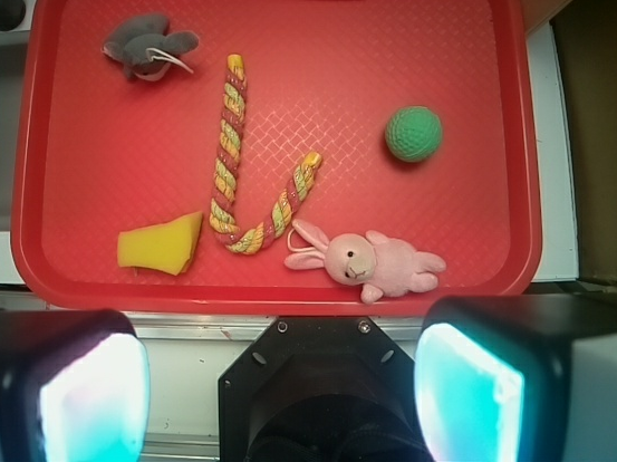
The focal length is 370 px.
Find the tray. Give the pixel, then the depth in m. x=399, y=49, 0.303 meters
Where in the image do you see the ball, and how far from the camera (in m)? x=414, y=134, 0.265 meters
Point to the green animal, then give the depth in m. I don't see the green animal anywhere in the frame.
